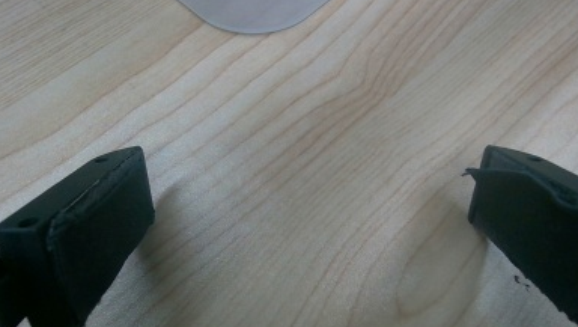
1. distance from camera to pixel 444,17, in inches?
around 5.1 inches
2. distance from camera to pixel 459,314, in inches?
around 3.6 inches
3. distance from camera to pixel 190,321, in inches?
around 3.5 inches
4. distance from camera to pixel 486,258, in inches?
around 3.8 inches
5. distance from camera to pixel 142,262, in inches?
around 3.7 inches
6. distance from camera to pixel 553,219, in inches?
around 2.5 inches
